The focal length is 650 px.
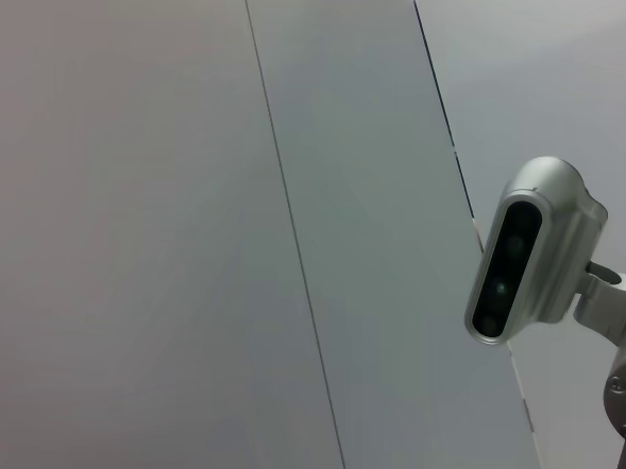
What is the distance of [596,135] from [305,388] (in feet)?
1.68

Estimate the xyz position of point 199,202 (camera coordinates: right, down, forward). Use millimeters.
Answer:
(-100, -29, 569)

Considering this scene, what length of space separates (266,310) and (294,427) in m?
0.11

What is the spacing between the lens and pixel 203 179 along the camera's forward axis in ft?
1.91

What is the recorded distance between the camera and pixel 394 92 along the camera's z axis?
0.89m

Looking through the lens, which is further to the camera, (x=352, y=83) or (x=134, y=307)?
(x=352, y=83)

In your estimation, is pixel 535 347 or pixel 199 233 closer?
pixel 199 233

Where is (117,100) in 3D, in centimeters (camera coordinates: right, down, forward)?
(-16.2, -11.1, 53.6)

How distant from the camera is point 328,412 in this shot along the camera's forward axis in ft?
2.01

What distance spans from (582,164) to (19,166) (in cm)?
67.7

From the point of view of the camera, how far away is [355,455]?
627 mm

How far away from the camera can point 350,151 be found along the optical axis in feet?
2.52

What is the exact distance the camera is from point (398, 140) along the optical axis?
85.6 centimetres

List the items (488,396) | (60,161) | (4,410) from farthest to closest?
(488,396)
(60,161)
(4,410)

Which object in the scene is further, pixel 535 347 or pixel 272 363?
pixel 535 347

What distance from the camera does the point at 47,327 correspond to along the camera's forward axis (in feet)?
1.43

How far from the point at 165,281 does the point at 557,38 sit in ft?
2.08

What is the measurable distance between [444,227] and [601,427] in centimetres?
32.1

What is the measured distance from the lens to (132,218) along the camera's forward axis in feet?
1.68

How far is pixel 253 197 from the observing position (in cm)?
62.3

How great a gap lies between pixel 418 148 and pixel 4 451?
64.3cm

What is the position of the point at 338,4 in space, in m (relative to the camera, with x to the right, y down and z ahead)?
(0.033, -0.300, 0.848)

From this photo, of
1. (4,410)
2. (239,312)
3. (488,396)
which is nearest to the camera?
(4,410)
